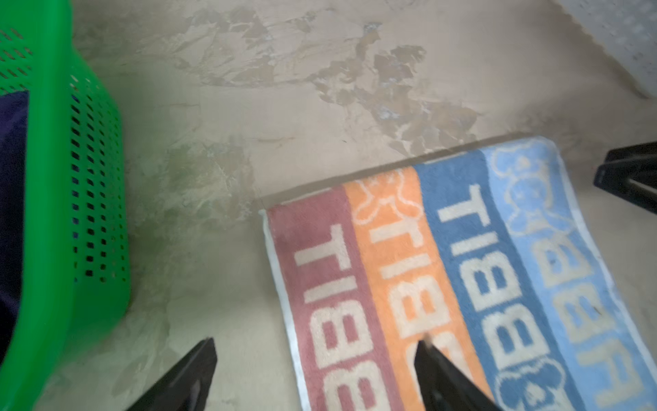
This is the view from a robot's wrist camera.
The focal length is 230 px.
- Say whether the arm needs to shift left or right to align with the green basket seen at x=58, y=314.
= left
